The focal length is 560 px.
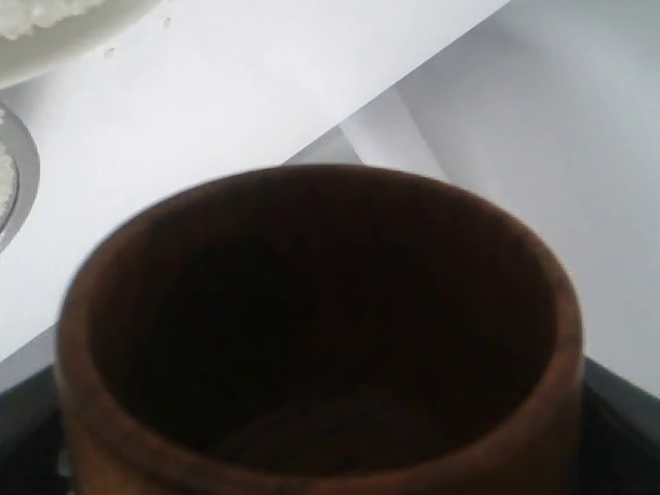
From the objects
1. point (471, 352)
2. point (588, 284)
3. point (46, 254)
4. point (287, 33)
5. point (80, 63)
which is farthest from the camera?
point (588, 284)

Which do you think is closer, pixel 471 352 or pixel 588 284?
pixel 471 352

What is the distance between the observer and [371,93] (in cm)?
49.5

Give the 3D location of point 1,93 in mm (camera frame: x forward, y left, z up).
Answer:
(218, 128, 60)

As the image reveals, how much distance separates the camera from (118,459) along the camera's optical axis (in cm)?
6.4

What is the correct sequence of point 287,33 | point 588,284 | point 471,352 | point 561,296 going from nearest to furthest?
1. point 561,296
2. point 471,352
3. point 287,33
4. point 588,284

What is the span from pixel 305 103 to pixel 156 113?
0.147 m

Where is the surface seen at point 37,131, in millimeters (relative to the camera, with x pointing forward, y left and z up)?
(252, 132, 52)

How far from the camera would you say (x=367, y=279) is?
0.119m

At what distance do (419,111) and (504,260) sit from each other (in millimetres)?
522

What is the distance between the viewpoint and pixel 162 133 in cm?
32.5

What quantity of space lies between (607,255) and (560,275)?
0.525m

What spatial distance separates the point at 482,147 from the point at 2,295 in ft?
1.487

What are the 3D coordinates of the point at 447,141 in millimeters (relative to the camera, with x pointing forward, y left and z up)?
(592, -122, 110)

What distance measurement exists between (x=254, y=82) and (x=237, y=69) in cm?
2.7

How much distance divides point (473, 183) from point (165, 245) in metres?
0.518

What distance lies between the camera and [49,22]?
5.45 inches

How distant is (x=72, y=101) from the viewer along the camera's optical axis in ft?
0.815

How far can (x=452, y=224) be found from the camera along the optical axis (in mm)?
109

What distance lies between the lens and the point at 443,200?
0.357 ft

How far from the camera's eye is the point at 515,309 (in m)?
0.101

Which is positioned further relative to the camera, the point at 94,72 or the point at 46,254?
the point at 46,254

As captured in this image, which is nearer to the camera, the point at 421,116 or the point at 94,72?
the point at 94,72
